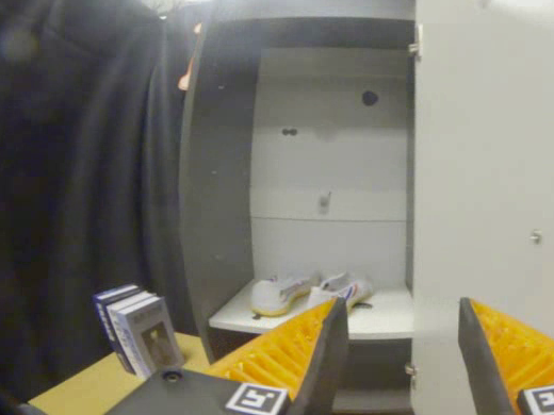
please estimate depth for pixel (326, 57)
Approximately 75.8 cm.
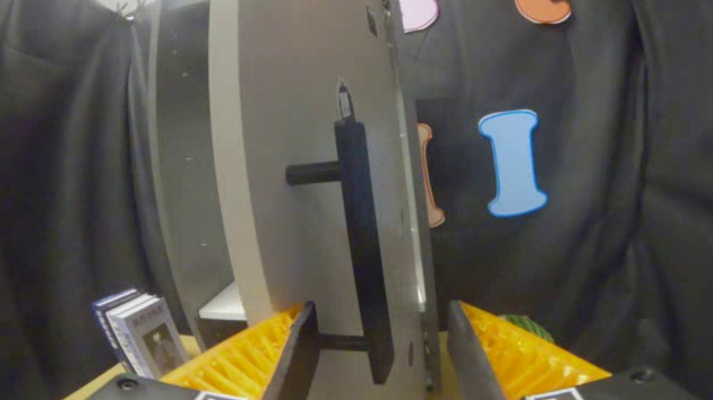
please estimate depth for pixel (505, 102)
Approximately 86.8 cm.
